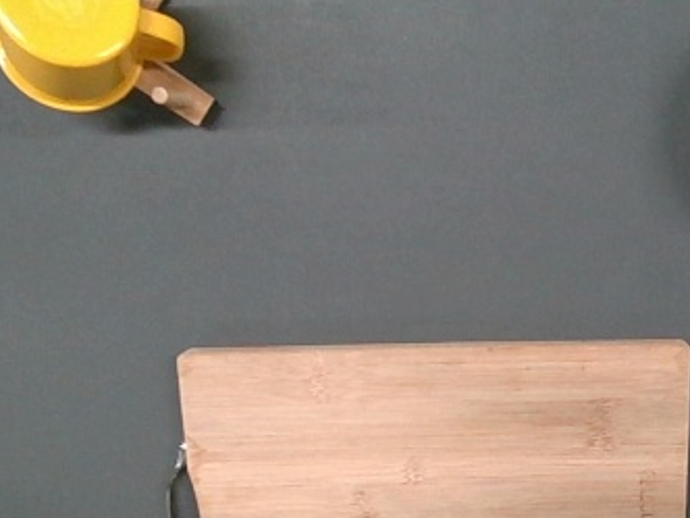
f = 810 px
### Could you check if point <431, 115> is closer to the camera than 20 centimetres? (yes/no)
No.

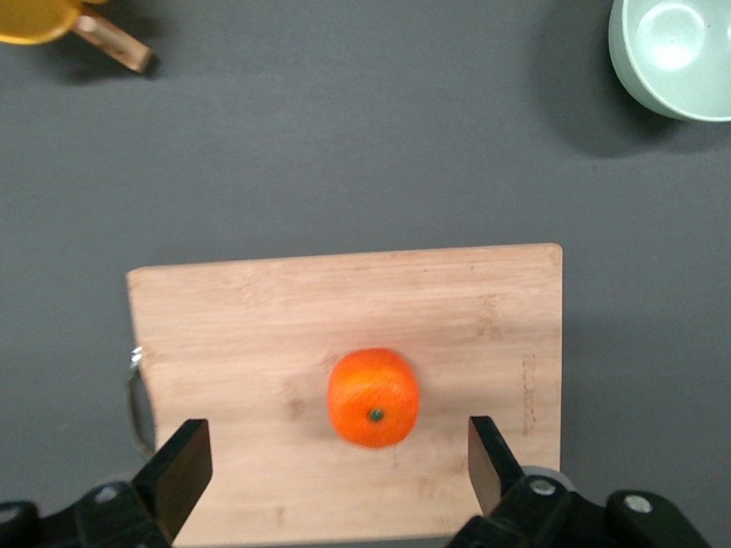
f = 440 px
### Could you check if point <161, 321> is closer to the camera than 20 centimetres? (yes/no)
No.

